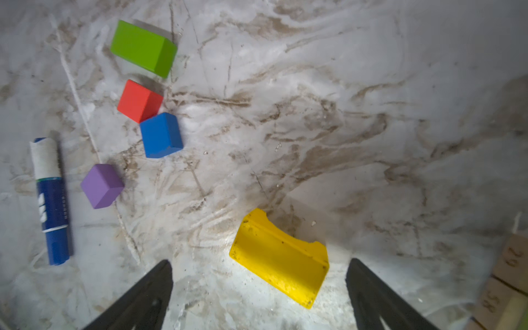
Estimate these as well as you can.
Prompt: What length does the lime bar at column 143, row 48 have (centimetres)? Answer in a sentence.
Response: End to end, the lime bar at column 143, row 48 spans about 6.3cm.

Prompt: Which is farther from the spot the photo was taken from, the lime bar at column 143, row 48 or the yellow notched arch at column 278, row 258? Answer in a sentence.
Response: Between the lime bar at column 143, row 48 and the yellow notched arch at column 278, row 258, the more distant from the lens is the lime bar.

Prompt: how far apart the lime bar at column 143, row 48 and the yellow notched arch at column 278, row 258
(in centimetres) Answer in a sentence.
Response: The lime bar at column 143, row 48 and the yellow notched arch at column 278, row 258 sit about 19.7cm from each other.

